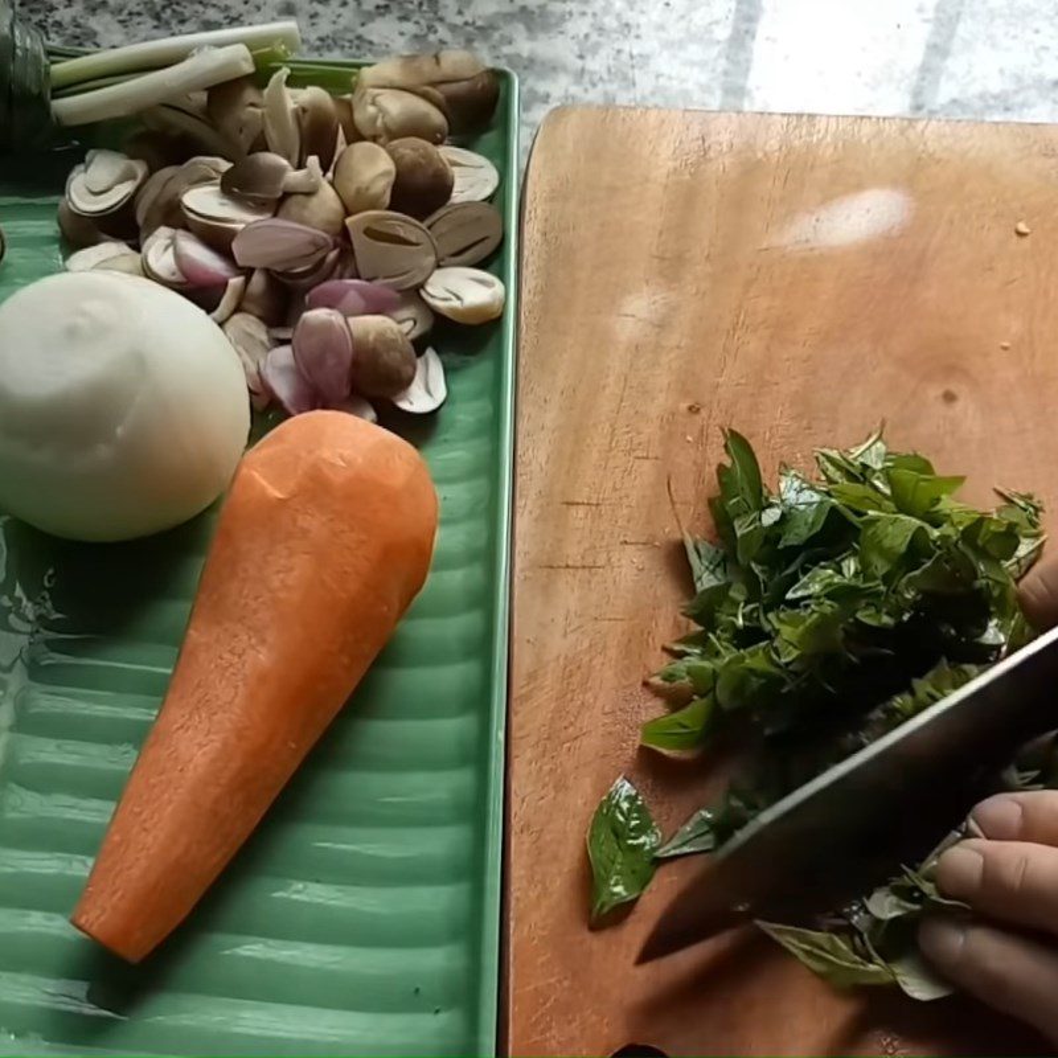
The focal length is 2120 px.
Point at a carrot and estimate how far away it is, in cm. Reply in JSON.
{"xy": [262, 661], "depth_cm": 62.6}
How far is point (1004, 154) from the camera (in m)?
0.770
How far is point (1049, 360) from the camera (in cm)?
72.2
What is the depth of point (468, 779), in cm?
62.7
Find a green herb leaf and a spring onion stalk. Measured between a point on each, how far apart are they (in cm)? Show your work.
Green herb leaf: at (620, 848), depth ≈ 62.0 cm
Spring onion stalk: at (171, 52), depth ≈ 75.3 cm
Offset in the image plane ≈ 30.4 cm
Depth offset = 75.3 − 62.0 = 13.3 cm
Distance = √(offset in the image plane² + depth offset²) = √(30.4² + 13.3²) = 33.2 cm
